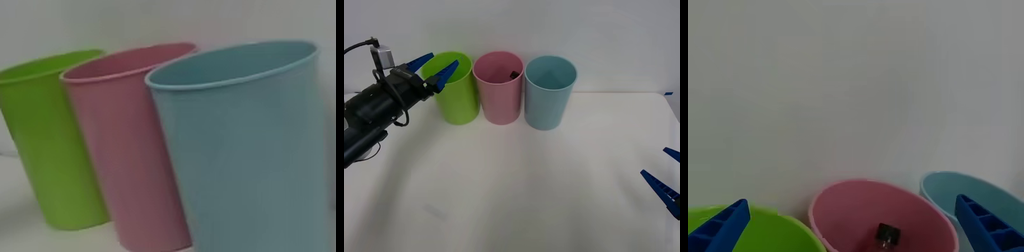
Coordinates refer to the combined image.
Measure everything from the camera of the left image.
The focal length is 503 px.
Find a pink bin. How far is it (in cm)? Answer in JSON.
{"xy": [135, 149], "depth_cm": 54.3}
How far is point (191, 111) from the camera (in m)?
0.41
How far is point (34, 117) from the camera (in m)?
0.64
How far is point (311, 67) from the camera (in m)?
0.41
